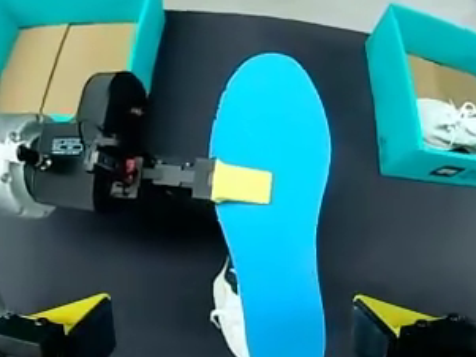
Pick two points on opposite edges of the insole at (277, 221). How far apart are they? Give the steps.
Actual size ≈ 6.7 cm
Edge pixels: (220, 221), (317, 221)
Size in the image = 317 - 220 = 97 px
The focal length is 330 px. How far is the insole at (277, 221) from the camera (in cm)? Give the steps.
Depth = focal length · actual size / size in the image = 330 · 6.7 / 97 = 22.8 cm
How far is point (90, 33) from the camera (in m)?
0.595
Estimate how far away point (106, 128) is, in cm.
22.2
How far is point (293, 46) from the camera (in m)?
0.618
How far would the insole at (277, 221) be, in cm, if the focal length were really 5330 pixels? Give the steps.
Depth = focal length · actual size / size in the image = 5330 · 6.7 / 97 = 368.2 cm
